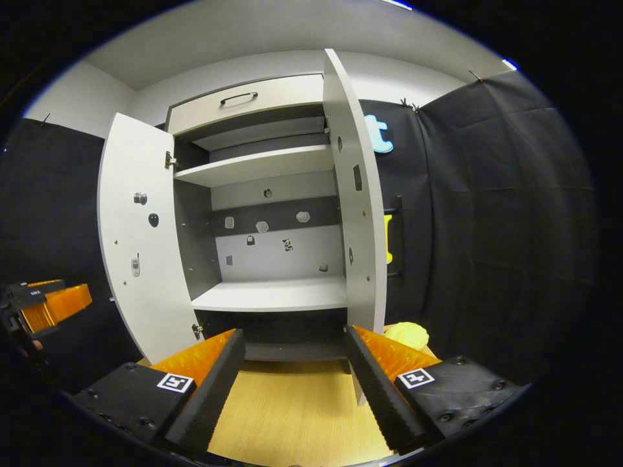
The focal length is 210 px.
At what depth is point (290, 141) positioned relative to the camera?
2.531 ft

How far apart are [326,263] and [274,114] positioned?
615 millimetres

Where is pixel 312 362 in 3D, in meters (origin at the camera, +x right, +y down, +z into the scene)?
(0.016, 0.522, 0.610)

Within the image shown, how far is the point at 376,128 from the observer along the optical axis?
3.231 ft

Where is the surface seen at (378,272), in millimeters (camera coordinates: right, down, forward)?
(80, 51, 236)

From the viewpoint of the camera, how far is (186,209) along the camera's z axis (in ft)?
1.94

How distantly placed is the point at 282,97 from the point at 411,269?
1.08 metres

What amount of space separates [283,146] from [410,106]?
3.134ft

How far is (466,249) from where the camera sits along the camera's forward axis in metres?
0.80

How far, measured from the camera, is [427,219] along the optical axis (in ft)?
3.38

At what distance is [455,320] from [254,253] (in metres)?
1.09

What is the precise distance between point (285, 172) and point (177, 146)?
15.90 inches

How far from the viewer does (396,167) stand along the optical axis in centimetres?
101.2

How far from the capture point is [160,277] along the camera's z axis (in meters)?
0.42

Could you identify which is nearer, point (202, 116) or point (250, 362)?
point (202, 116)

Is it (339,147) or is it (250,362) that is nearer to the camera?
(339,147)

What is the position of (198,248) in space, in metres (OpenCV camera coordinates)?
(-0.391, 0.059, 0.644)

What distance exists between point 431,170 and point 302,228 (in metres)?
0.84

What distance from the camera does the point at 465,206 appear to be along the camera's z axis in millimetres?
789

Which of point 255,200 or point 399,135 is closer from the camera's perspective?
point 255,200

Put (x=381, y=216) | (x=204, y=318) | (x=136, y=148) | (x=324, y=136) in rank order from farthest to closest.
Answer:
(x=324, y=136), (x=204, y=318), (x=136, y=148), (x=381, y=216)

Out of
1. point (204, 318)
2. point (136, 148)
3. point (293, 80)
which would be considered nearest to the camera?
point (136, 148)

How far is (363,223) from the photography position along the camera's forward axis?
27.7cm
